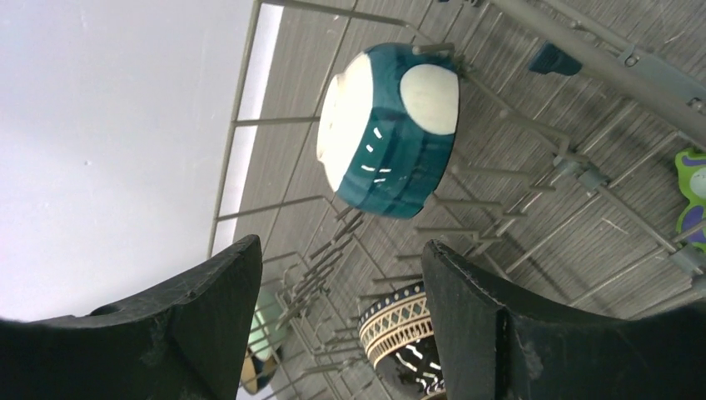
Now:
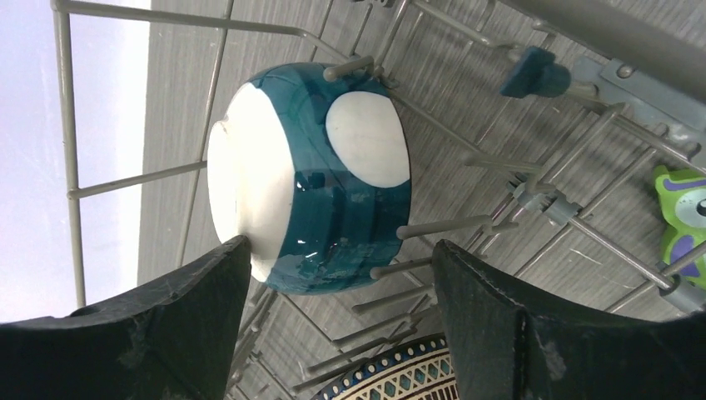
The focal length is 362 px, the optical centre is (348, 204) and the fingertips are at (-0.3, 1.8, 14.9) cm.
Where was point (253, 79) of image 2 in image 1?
[362, 51]
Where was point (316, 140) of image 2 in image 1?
[391, 89]
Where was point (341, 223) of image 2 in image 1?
[394, 150]
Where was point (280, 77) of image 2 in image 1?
[381, 51]
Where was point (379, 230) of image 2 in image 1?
[421, 164]
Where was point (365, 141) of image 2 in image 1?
[426, 97]
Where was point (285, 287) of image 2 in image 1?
[349, 194]
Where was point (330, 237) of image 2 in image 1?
[384, 158]
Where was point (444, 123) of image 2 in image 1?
[508, 103]
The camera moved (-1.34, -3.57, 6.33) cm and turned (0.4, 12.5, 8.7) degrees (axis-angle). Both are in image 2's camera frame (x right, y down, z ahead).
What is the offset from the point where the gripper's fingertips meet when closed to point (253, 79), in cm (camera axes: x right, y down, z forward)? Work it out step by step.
Match in image 1: (362, 51)
Lens distortion: small
With the camera's turn undone = (362, 51) rotated by (-0.4, -12.5, -8.7) degrees = (259, 56)
Parallax in y = 56 - 79 = -23 px
Pixels from centre = 56 - 204 = -148 px
Depth = (focal length × move down - pixels from centre × move ahead) / parallax = (362 × (-3.57) - (-148) × 6.33) / (-23) = (-1292.34 - (-936.84)) / (-23) = -355.5 / (-23) = 15.5 cm
Right of the camera = (x - centre x) × depth / focal length = (253 - 348) × 15.5 / 362 = -4.1 cm
Down from the camera = (y - centre y) × depth / focal length = (79 - 204) × 15.5 / 362 = -5.4 cm
Offset = (right, down, depth) - fingertips = (-4.1, -5.4, 15.5) - (-0.3, 1.8, 14.9) = (-3.8, -7.2, 0.6) cm
Between the fingers? no
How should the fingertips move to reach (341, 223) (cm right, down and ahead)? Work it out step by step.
Match in image 1: (394, 150)
Lens distortion: small
With the camera's turn undone = (394, 150) rotated by (-0.4, -12.5, -8.7) degrees = (306, 152)
Parallax in y = 152 - 223 = -71 px
Pixels from centre = 152 - 204 = -52 px
Depth = (focal length × move down - pixels from centre × move ahead) / parallax = (362 × (-3.57) - (-52) × 6.33) / (-71) = (-1292.34 - (-329.16)) / (-71) = -963.18 / (-71) = 13.6 cm
Right of the camera = (x - centre x) × depth / focal length = (341 - 348) × 13.6 / 362 = -0.3 cm
Down from the camera = (y - centre y) × depth / focal length = (223 - 204) × 13.6 / 362 = 0.7 cm
Offset = (right, down, depth) - fingertips = (-0.3, 0.7, 13.6) - (-0.3, 1.8, 14.9) = (0.0, -1.1, -1.3) cm
Between the fingers? no
